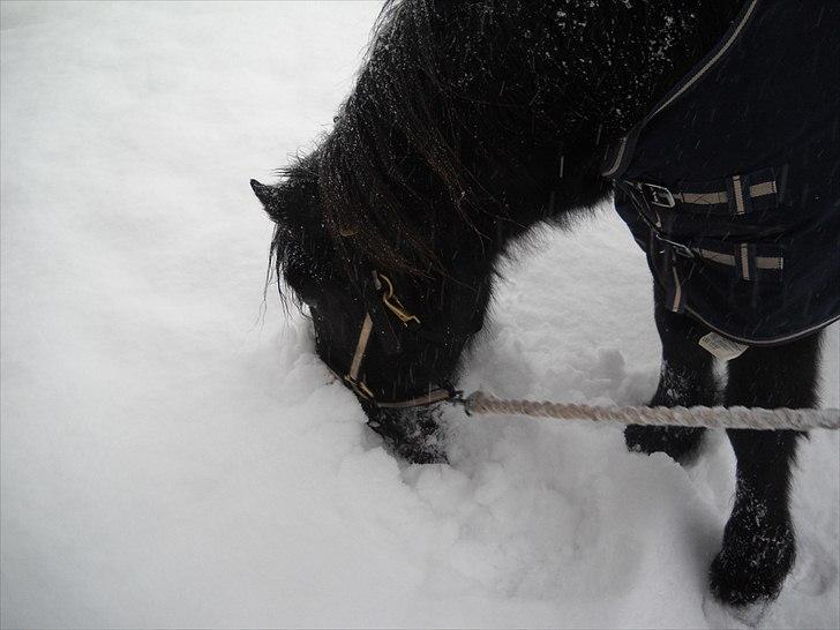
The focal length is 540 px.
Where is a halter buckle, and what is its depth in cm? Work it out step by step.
Position in the image: (395, 301)
Edges: (376, 272), (418, 324)
Apparent size = √((418 − 376)² + (324 − 272)²) = 67 px
Real size ≈ 10.1 cm
Depth = focal length × real size / apparent size = 540 × 10.1 / 67 = 81.4 cm
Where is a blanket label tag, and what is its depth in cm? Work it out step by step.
Position in the image: (722, 346)
Edges: (700, 339), (743, 352)
Apparent size = √((743 − 700)² + (352 − 339)²) = 45 px
Real size ≈ 6.3 cm
Depth = focal length × real size / apparent size = 540 × 6.3 / 45 = 75.6 cm
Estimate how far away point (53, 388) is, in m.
1.05
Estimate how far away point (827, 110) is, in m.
0.57
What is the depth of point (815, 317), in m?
0.69
